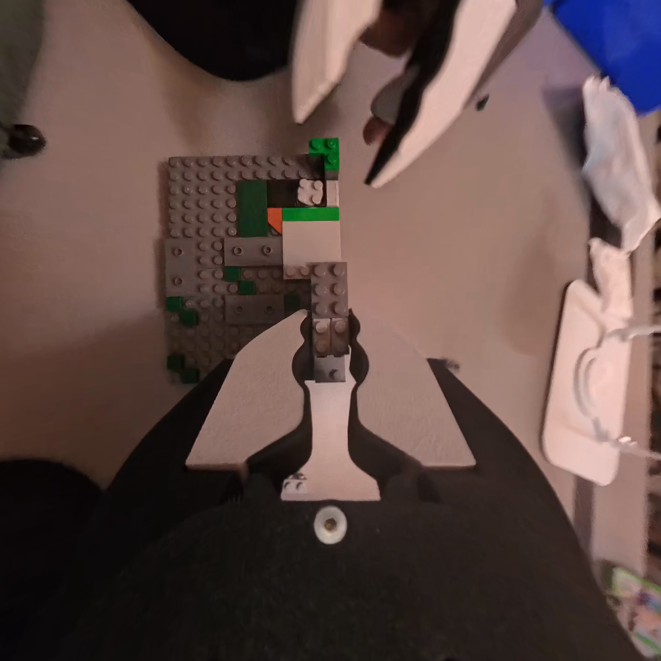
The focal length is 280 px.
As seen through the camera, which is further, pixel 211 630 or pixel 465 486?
pixel 465 486

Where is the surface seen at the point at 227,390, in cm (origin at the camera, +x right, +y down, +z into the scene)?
(-3.1, 1.8, 8.3)

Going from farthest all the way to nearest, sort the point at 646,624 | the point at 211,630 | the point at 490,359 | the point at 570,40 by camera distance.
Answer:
the point at 570,40 → the point at 646,624 → the point at 490,359 → the point at 211,630

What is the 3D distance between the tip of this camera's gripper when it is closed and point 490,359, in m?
0.214

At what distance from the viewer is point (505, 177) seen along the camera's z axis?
12.24 inches

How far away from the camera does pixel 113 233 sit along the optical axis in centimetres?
15.5

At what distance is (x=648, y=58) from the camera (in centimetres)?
39.9

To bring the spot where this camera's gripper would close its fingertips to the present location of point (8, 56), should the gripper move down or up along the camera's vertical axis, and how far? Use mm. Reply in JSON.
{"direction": "up", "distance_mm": 125}

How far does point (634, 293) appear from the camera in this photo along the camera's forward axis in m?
0.429

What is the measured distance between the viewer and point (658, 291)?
146.5 centimetres

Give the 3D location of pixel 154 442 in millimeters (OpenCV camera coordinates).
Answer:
(-43, 27, 68)

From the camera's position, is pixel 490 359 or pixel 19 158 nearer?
pixel 19 158

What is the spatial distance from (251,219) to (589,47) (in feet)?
1.976

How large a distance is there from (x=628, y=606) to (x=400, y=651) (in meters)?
0.506

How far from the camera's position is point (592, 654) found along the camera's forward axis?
0.037m

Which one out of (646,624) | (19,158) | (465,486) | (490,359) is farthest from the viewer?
(646,624)

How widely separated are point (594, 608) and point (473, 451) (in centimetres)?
2.8

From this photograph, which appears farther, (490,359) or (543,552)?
(490,359)

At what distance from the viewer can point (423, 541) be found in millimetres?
47

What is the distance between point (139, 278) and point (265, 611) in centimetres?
17.0

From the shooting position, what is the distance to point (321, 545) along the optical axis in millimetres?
47

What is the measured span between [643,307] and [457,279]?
0.413 metres

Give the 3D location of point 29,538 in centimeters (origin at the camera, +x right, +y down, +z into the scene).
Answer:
(-12.9, 8.9, 11.9)

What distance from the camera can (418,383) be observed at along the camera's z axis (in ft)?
0.278

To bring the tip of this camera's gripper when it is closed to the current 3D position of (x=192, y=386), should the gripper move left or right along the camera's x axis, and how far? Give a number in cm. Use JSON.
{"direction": "left", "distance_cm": 8.3}

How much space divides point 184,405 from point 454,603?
0.237 ft

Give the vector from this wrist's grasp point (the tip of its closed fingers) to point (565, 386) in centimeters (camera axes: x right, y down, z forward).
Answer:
(27.6, 7.5, 18.1)
